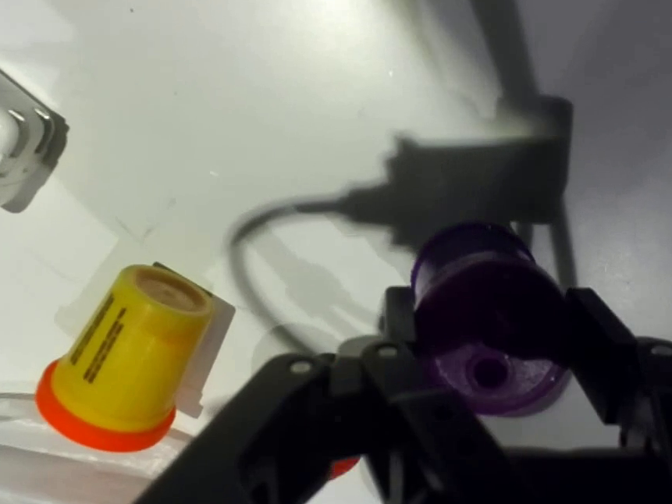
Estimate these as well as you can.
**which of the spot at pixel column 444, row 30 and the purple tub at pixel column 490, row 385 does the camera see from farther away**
spot at pixel column 444, row 30

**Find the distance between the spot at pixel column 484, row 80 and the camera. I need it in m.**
0.20

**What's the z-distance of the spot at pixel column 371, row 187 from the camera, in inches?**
9

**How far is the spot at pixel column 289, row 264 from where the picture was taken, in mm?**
235

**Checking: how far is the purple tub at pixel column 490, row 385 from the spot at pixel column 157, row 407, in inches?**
5

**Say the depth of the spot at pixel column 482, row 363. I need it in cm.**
15

